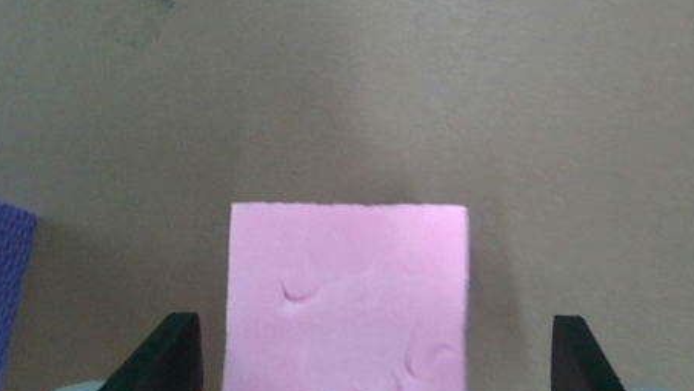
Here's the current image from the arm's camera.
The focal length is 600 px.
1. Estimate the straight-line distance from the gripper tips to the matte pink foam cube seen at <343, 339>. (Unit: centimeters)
3.1
